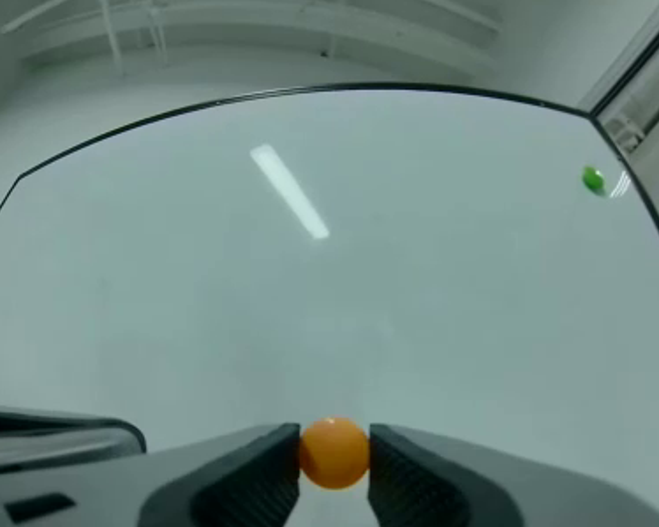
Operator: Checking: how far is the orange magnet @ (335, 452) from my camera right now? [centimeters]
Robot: around 9.4 centimeters
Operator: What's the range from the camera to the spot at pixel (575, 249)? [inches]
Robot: around 7.1 inches
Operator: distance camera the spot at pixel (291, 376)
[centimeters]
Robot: around 15.7 centimeters
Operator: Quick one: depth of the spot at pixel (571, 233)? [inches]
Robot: around 7.4 inches
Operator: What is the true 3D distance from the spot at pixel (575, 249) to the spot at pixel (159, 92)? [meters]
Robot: around 1.827 meters
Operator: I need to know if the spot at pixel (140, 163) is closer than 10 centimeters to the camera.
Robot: nope
